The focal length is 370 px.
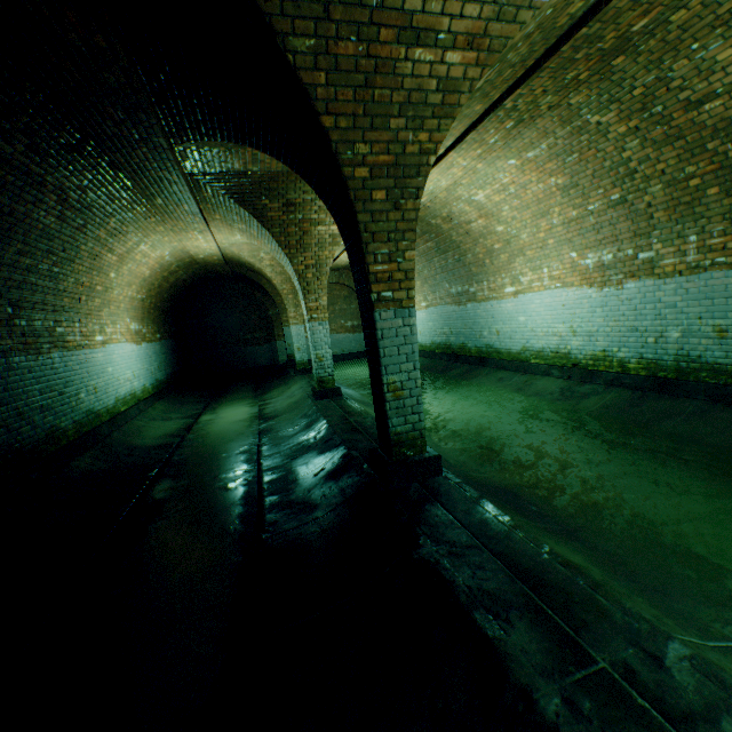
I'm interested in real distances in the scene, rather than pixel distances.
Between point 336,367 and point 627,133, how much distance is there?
14.5m

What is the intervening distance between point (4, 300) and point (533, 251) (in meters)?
9.37

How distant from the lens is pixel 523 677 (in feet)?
5.62

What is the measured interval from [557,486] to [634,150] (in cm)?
490

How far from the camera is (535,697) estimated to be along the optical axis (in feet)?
5.32

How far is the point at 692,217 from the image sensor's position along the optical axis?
5133 mm

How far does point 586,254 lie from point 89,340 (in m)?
10.1

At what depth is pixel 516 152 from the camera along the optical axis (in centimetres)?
630

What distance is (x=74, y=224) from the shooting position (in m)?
6.07

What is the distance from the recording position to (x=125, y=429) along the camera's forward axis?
26.9 feet

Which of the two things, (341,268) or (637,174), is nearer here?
(637,174)

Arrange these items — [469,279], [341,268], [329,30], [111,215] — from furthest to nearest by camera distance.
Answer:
[341,268] → [469,279] → [111,215] → [329,30]

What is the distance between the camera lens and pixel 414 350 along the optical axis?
12.4 feet

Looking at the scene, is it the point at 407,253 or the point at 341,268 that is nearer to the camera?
the point at 407,253

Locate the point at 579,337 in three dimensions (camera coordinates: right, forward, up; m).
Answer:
(4.30, 7.38, 0.56)

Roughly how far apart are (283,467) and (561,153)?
264 inches

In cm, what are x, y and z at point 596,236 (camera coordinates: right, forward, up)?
(412, 655, 232)

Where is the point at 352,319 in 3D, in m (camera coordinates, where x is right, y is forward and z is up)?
(-0.69, 19.08, 2.41)

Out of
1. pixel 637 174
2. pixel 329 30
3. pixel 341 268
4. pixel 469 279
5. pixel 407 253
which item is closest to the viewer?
pixel 329 30

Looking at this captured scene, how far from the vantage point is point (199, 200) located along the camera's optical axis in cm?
704

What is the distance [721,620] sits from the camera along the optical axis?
7.20 ft

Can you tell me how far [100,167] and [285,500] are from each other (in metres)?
5.34

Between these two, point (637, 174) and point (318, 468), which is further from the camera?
point (637, 174)
